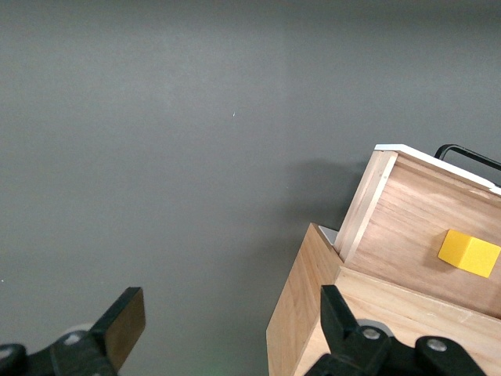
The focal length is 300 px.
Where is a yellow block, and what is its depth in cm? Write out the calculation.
Pixel: (470, 254)
Opposite edges: (463, 269), (474, 237)
Apparent size = √((474 - 463)² + (269 - 237)²) = 34 px
Physical size ≈ 4.8 cm
Distance = focal length · physical size / apparent size = 300 · 4.8 / 34 = 42.4 cm
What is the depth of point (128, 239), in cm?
60.9
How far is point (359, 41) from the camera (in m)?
0.531
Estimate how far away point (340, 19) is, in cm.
52.4
